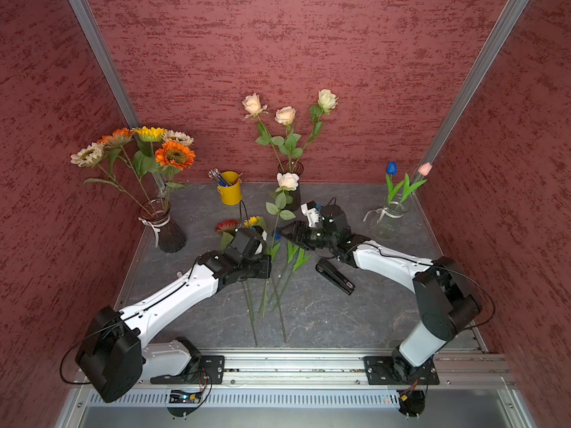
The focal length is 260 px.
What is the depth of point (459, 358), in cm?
79.2
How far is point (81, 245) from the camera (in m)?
0.757
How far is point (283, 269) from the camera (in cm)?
95.9
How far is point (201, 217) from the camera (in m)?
1.113
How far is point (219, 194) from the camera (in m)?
1.109
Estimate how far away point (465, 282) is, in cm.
49.0
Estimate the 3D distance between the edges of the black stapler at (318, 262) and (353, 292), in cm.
15.2
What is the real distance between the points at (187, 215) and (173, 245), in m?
0.169
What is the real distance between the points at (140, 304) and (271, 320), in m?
0.486
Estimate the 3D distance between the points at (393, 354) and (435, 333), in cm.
24.7
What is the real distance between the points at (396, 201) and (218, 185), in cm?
69.0
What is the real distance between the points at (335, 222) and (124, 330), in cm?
50.6
